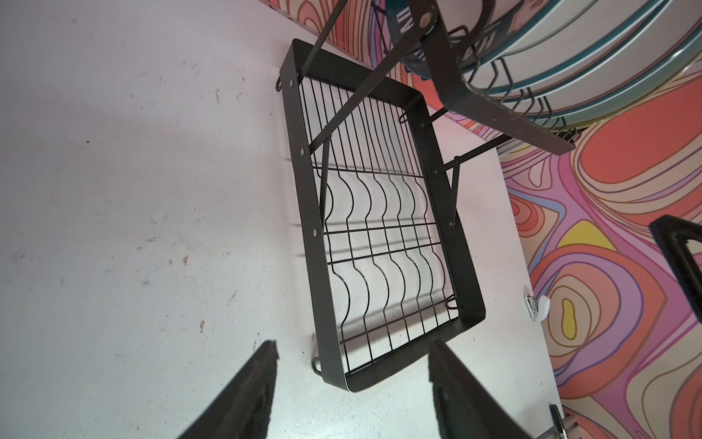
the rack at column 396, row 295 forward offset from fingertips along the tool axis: 8.8 inches
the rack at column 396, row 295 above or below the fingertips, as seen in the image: above
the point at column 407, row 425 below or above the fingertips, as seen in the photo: below
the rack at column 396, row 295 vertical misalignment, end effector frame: down: 7.2 inches
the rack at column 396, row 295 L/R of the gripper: right
